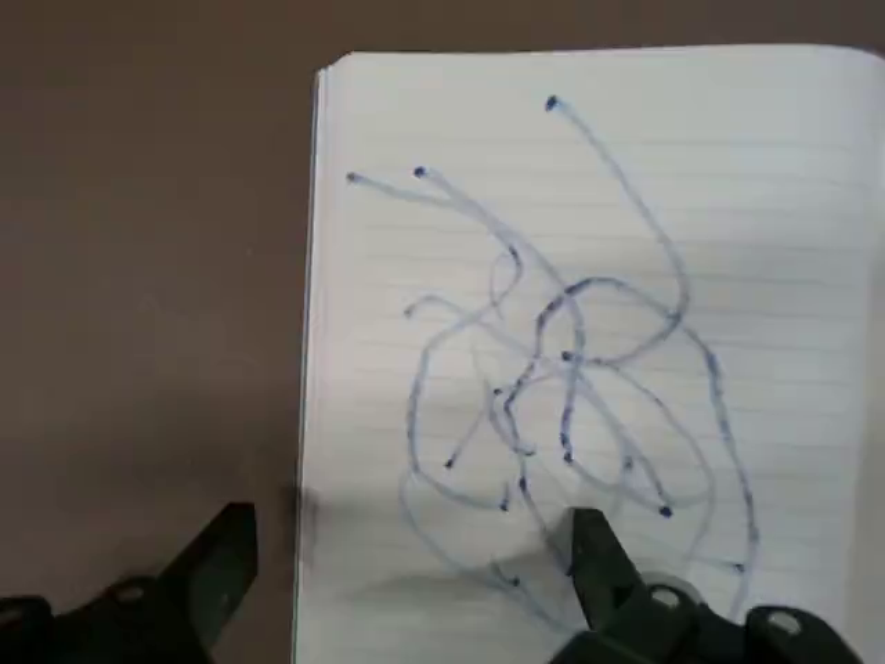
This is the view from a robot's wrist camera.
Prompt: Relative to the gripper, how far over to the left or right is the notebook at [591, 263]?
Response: 0.05 m right.

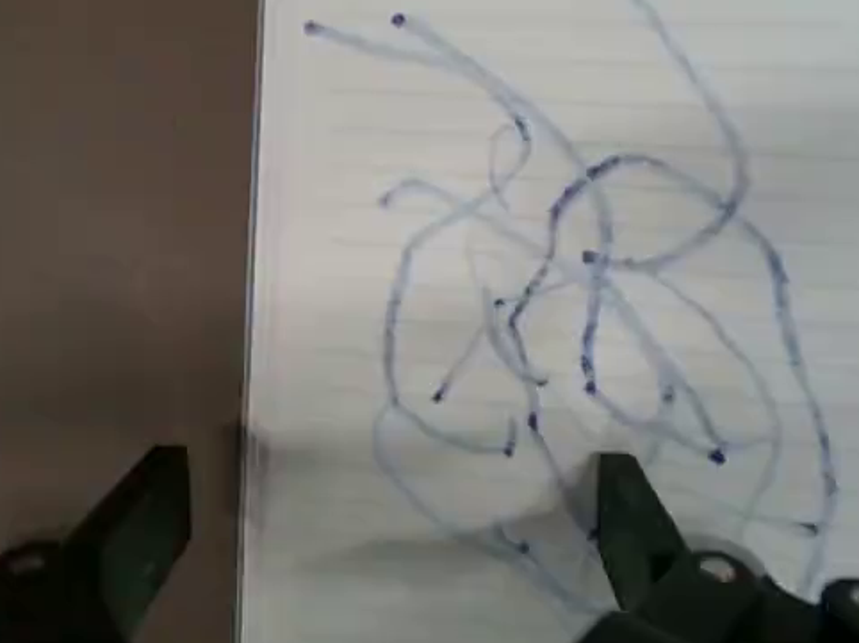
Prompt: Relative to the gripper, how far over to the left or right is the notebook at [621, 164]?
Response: 0.05 m right.

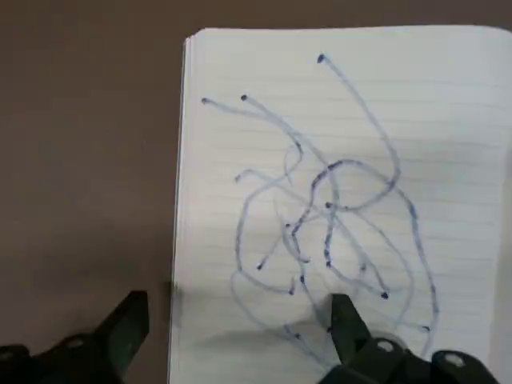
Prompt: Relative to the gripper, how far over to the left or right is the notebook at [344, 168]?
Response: 0.05 m right.

